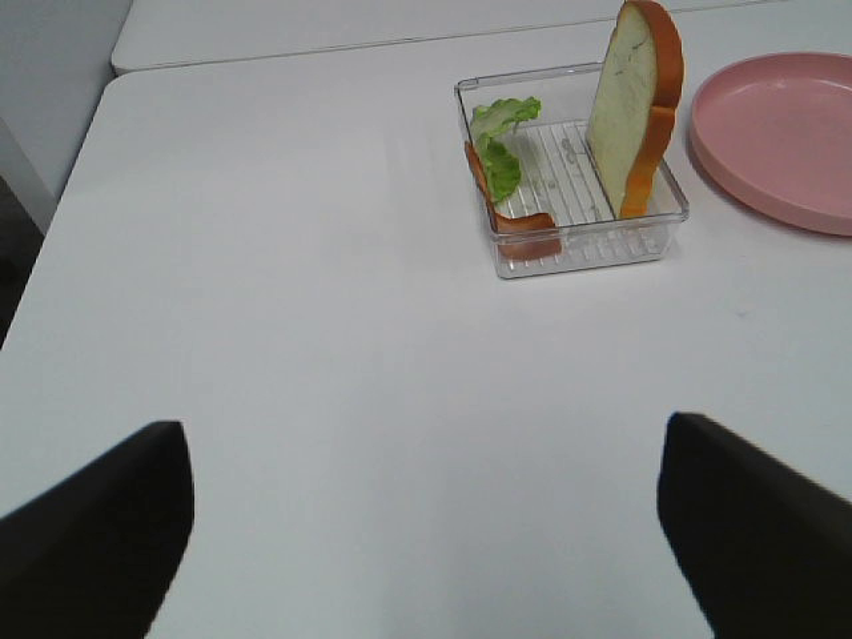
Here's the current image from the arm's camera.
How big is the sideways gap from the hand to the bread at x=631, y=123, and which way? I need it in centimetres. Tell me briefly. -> 15.0 cm right, approximately.
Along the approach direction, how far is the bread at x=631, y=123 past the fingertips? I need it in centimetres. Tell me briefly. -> 36.7 cm in the pointing direction.
